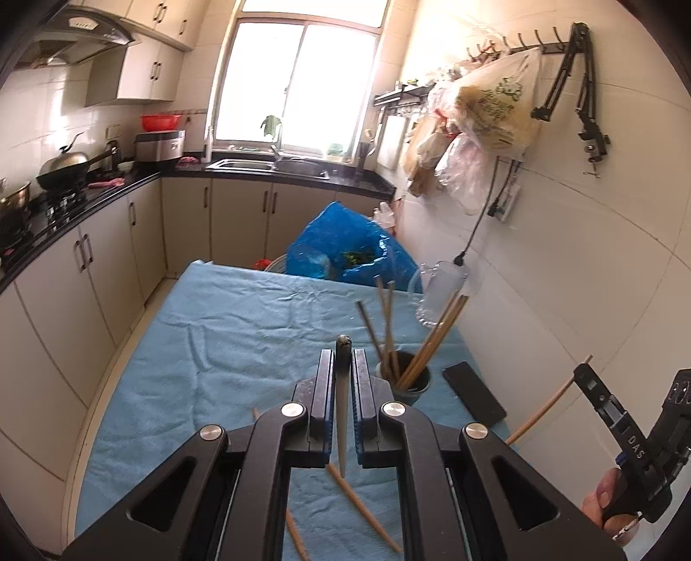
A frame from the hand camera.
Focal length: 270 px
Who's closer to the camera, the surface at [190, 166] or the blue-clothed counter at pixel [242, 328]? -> blue-clothed counter at pixel [242, 328]
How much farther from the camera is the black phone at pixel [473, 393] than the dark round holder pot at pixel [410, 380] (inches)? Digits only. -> 3.3
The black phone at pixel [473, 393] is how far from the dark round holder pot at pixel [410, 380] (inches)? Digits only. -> 7.6
